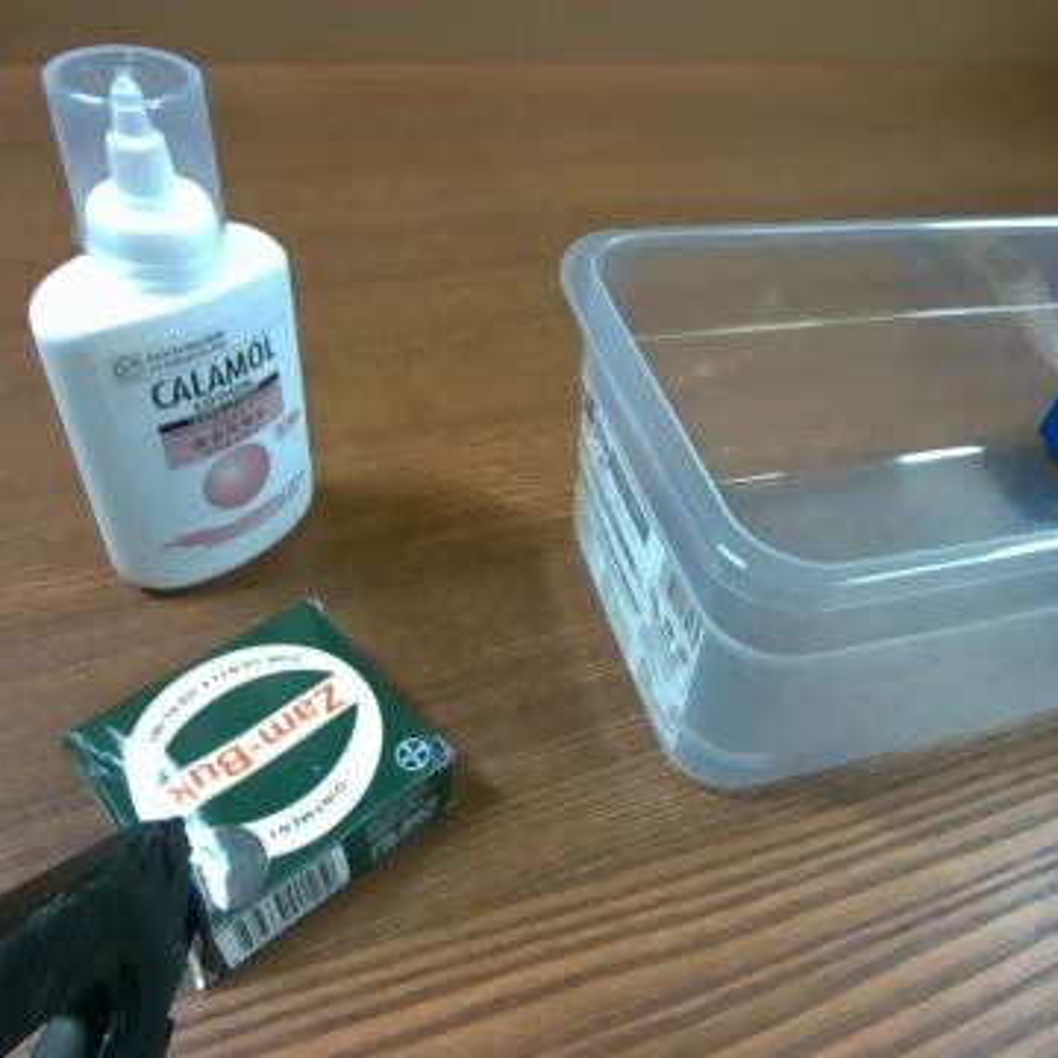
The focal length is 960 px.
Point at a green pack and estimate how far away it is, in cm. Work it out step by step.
Position in the image: (268, 747)
Edge pixels: (205, 655), (337, 891)
Span in pixels = sqrt((337 - 205)**2 + (891 - 655)**2) = 270 px
Actual span ~ 6.5 cm
Distance = focal length * actual span / span in pixels = 960 * 6.5 / 270 = 23.1 cm
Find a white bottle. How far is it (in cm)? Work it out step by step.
Position in the image: (166, 336)
Edge pixels: (39, 349), (287, 266)
Span in pixels = sqrt((287 - 39)**2 + (349 - 266)**2) = 262 px
Actual span ~ 5.8 cm
Distance = focal length * actual span / span in pixels = 960 * 5.8 / 262 = 21.3 cm
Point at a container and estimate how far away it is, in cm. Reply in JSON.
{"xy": [877, 586], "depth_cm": 18.9}
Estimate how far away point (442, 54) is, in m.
0.573
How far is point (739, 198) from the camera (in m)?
0.510
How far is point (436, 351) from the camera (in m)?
0.373
